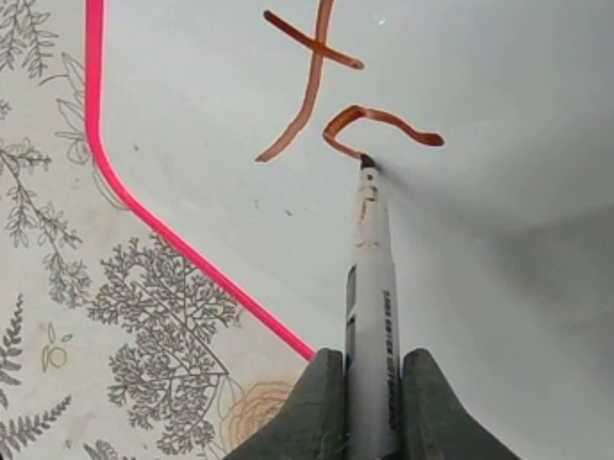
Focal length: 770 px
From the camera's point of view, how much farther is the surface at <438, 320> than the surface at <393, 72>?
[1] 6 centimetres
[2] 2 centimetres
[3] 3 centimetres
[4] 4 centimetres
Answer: 1
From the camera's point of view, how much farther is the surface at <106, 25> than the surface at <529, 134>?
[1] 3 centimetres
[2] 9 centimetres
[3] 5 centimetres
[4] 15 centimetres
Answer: 3
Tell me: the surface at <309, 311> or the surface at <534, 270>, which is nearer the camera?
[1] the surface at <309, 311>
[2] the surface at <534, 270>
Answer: 2
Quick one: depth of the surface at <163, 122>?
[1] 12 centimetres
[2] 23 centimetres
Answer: 2
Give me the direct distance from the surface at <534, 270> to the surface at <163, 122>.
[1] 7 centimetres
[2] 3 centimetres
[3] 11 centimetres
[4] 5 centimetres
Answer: 3
